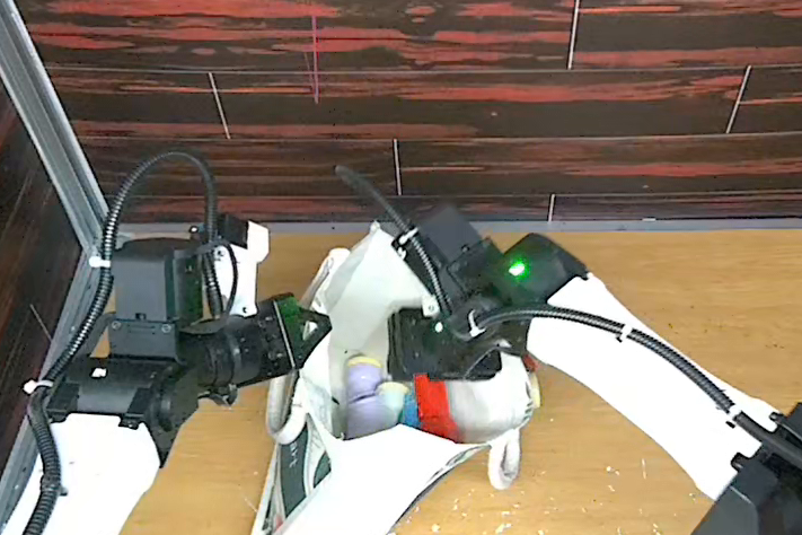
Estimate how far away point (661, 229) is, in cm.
122.4
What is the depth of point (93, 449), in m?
0.51
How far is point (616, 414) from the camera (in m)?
0.61
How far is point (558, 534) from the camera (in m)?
0.93
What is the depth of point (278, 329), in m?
0.68
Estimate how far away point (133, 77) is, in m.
1.04
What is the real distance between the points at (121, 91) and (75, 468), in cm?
70.1
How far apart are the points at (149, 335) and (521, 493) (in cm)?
50.4
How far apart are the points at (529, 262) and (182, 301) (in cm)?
26.2
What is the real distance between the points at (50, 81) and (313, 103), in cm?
33.7
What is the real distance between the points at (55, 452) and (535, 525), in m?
0.56
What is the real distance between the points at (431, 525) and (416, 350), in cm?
26.3
